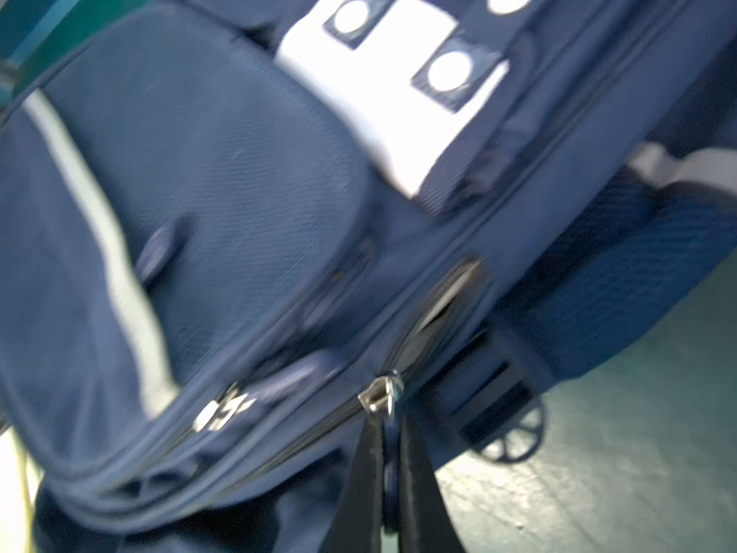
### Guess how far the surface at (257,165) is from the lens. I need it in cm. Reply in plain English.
The z-distance from the camera to the surface at (257,165) is 11.0 cm.

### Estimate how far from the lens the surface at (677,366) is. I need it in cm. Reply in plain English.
In camera coordinates, the surface at (677,366) has a depth of 13.2 cm.

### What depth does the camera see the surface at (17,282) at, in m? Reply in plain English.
Seen from the camera, the surface at (17,282) lies at a depth of 0.135 m.

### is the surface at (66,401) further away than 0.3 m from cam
no

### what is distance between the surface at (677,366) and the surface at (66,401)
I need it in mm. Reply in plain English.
The segment joining the surface at (677,366) and the surface at (66,401) has a length of 241 mm.

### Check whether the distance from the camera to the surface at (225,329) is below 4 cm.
no

